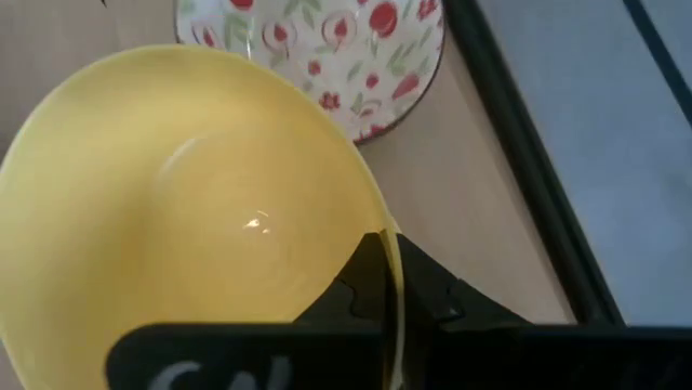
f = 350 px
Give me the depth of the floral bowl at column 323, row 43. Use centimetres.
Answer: 23.4
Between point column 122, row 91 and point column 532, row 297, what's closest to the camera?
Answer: point column 122, row 91
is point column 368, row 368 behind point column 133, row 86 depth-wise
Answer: no
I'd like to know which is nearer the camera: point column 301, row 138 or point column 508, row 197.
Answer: point column 301, row 138
